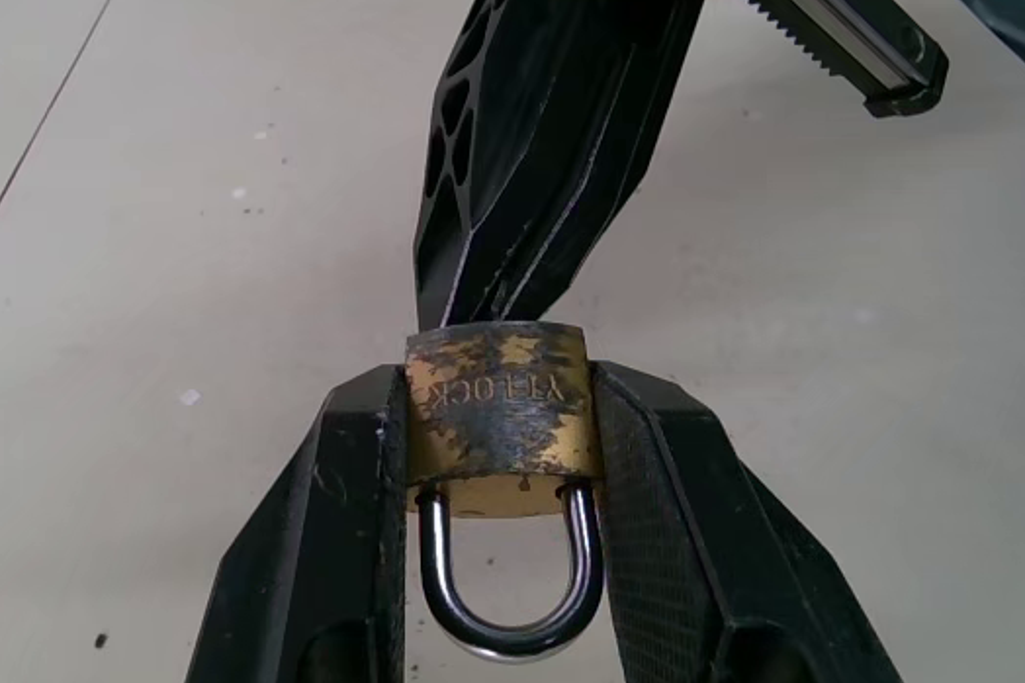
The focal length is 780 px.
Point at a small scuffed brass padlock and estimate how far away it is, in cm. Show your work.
Location: (503, 419)
Edge pixels: (502, 324), (509, 661)
Span in pixels = √((509 − 502)² + (661 − 324)²) = 337 px
True span ≈ 3.9 cm
Depth = focal length × true span ÷ span in pixels = 780 × 3.9 ÷ 337 = 9.0 cm
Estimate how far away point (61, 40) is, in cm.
38.4
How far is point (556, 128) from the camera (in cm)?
10.6
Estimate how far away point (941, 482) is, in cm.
17.3
